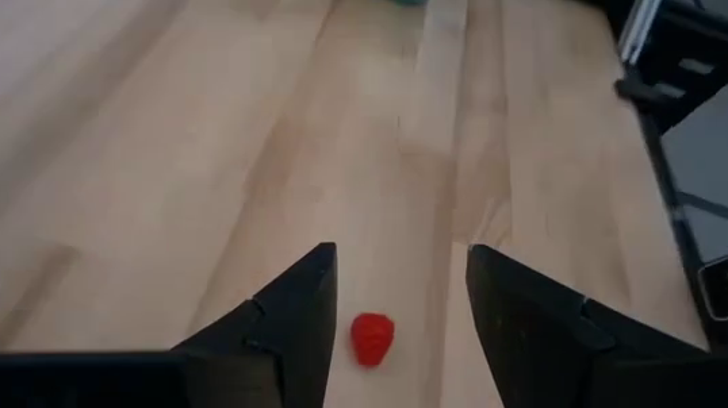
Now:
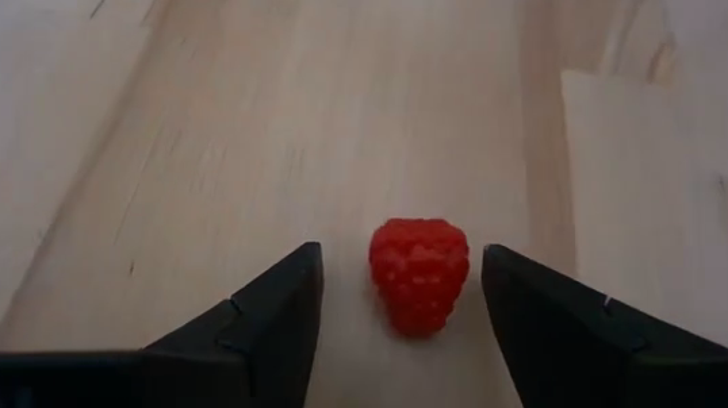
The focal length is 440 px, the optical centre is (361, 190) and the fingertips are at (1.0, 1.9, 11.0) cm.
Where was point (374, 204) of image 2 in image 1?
[355, 301]
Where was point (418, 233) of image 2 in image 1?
[374, 321]
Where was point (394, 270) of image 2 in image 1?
[362, 337]
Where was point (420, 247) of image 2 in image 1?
[374, 327]
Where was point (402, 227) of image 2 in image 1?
[367, 318]
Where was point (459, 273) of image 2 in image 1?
[390, 338]
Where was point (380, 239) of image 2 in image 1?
[357, 322]
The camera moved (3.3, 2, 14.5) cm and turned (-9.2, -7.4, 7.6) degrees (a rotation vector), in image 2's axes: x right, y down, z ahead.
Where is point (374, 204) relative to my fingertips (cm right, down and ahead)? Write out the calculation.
In image 1: (355, 301)
Lens distortion: small
With the camera's turn undone = (355, 301) rotated by (9.2, 7.4, -7.6) degrees = (421, 225)
Shift in x = 421 − 374 = 47 px
Pixels from centre = 421 − 361 = 60 px
Depth = (focal length × move right − pixels from centre × move ahead) ÷ shift = (440 × 3.3 − 60 × 14.5) ÷ 47 = (1452 − 870) ÷ 47 = 582 ÷ 47 = 12.4 cm
Right of the camera = (x − centre x) × depth ÷ focal length = (374 − 361) × 12.4 ÷ 440 = 0.4 cm
Down from the camera = (y − centre y) × depth ÷ focal length = (204 − 190) × 12.4 ÷ 440 = 0.4 cm
Offset = (right, down, depth) − fingertips = (0.4, 0.4, 12.4) − (1.0, 1.9, 11.0) = (-0.6, -1.5, 1.4) cm
Would the fingertips close on that exact spot? no
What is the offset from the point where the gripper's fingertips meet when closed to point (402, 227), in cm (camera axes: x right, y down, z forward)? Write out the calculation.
In image 1: (367, 318)
Lens distortion: small
With the camera's turn undone = (367, 318) rotated by (9.2, 7.4, -7.6) degrees = (435, 240)
Shift in x = 435 − 402 = 33 px
Pixels from centre = 435 − 361 = 74 px
Depth = (focal length × move right − pixels from centre × move ahead) ÷ shift = (440 × 3.3 − 74 × 14.5) ÷ 33 = (1452 − 1073) ÷ 33 = 379 ÷ 33 = 11.5 cm
Right of the camera = (x − centre x) × depth ÷ focal length = (402 − 361) × 11.5 ÷ 440 = 1.1 cm
Down from the camera = (y − centre y) × depth ÷ focal length = (227 − 190) × 11.5 ÷ 440 = 1.0 cm
Offset = (right, down, depth) − fingertips = (1.1, 1.0, 11.5) − (1.0, 1.9, 11.0) = (0.1, -0.9, 0.5) cm
Would the fingertips close on that exact spot? maybe
